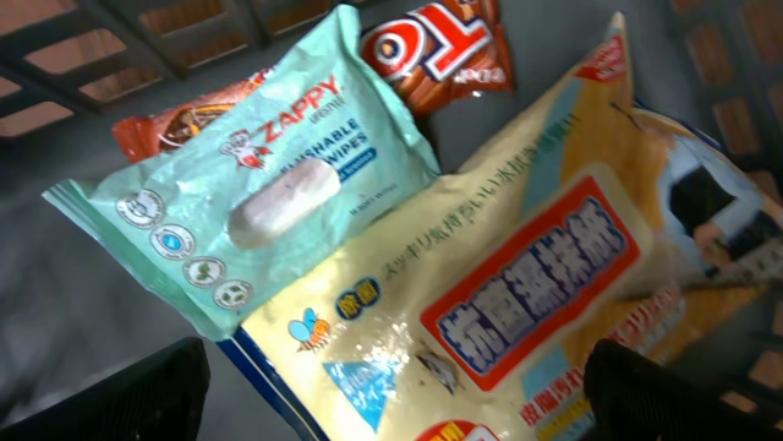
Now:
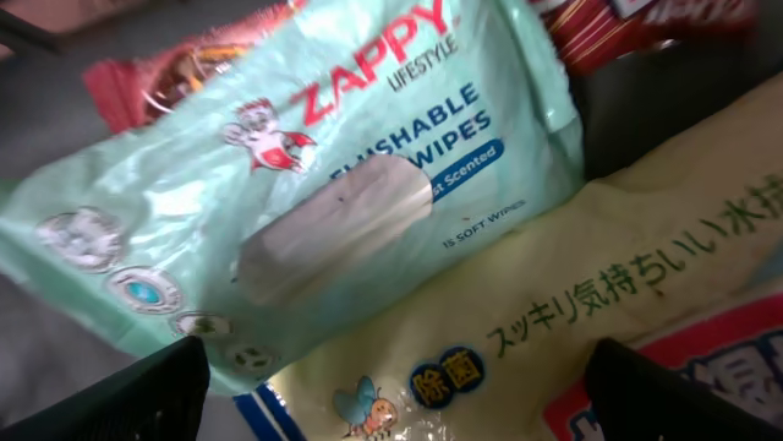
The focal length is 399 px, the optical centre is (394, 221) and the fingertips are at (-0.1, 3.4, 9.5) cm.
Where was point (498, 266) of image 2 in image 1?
[386, 228]
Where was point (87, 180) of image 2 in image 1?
[141, 178]
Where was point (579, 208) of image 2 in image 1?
[426, 188]
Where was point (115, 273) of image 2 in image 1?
[157, 228]
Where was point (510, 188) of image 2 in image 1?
[384, 175]
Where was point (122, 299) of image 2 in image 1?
[158, 247]
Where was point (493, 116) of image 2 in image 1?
[368, 135]
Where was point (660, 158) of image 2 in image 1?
[470, 158]
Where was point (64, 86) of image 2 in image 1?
[99, 135]
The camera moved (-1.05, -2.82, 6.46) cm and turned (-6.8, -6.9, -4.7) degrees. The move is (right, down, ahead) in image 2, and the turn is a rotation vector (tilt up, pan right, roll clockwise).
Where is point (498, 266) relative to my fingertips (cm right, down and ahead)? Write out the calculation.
Match in image 1: (386, 228)
Lens distortion: small
Corrected for the turn = (386, 228) rotated by (6.8, 6.9, 4.7) degrees = (436, 182)
Shift in y = 182 - 266 = -84 px
Pixels from centre = 182 - 221 = -39 px
Depth = (focal length * move down - pixels from centre * move ahead) / shift = (399 * (-2.82) - (-39) * 6.46) / (-84) = (-1125.18 - (-251.94)) / (-84) = -873.24 / (-84) = 10.4 cm
Right of the camera = (x - centre x) * depth / focal length = (498 - 394) * 10.4 / 399 = 2.7 cm
Down from the camera = (y - centre y) * depth / focal length = (266 - 221) * 10.4 / 399 = 1.2 cm
Offset = (right, down, depth) - fingertips = (2.7, 1.2, 10.4) - (-0.1, 3.4, 9.5) = (2.8, -2.2, 0.9) cm
Would the fingertips close on that exact spot? no
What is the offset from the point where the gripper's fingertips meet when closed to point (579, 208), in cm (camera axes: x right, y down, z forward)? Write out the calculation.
Match in image 1: (426, 188)
Lens distortion: small
Corrected for the turn = (426, 188) rotated by (6.8, 6.9, 4.7) degrees = (481, 143)
Shift in x = 481 - 579 = -98 px
Pixels from centre = 481 - 394 = 87 px
Depth = (focal length * move right - pixels from centre * move ahead) / shift = (399 * (-1.05) - 87 * 6.46) / (-98) = (-418.95 - 562.02) / (-98) = -980.97 / (-98) = 10.0 cm
Right of the camera = (x - centre x) * depth / focal length = (579 - 394) * 10.0 / 399 = 4.6 cm
Down from the camera = (y - centre y) * depth / focal length = (208 - 221) * 10.0 / 399 = -0.3 cm
Offset = (right, down, depth) - fingertips = (4.6, -0.3, 10.0) - (-0.1, 3.4, 9.5) = (4.7, -3.7, 0.5) cm
Would the fingertips close on that exact spot? no
